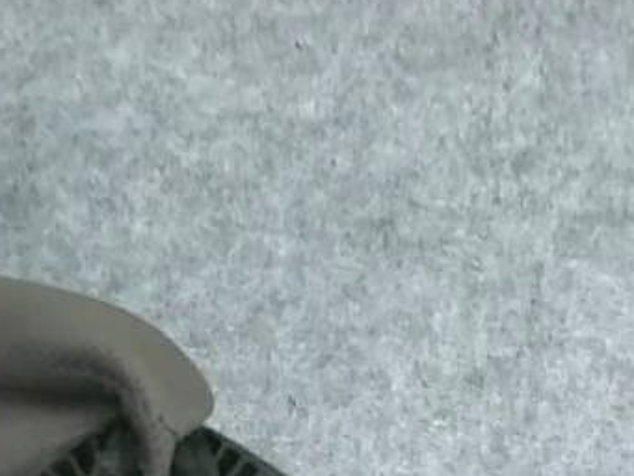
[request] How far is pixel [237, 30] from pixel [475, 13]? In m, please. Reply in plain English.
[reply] A straight line from pixel [237, 30] to pixel [475, 13] would be 0.07 m long.
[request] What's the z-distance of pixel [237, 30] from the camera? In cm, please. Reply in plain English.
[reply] From the viewpoint of this photo, pixel [237, 30] is 24 cm away.
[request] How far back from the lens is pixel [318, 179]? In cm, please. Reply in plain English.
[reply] In this image, the depth of pixel [318, 179] is roughly 24 cm.
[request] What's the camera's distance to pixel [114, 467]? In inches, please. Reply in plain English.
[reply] Pixel [114, 467] is at a depth of 4 in.
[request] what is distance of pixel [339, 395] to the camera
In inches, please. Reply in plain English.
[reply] Along the camera's viewing axis, pixel [339, 395] is 9 in out.
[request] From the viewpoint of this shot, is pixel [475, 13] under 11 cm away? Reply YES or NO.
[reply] NO
